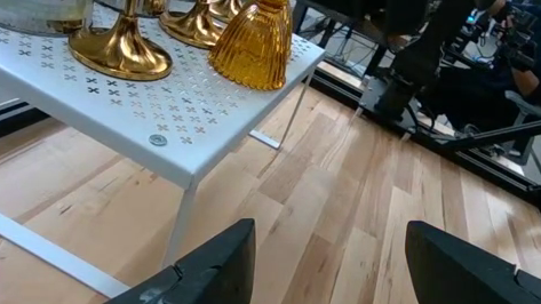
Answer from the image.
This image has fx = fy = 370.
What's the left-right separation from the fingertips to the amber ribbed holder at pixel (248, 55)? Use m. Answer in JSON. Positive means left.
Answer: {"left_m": 0.052}
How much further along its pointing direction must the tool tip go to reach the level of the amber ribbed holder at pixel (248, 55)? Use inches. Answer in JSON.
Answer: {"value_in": 8.7}
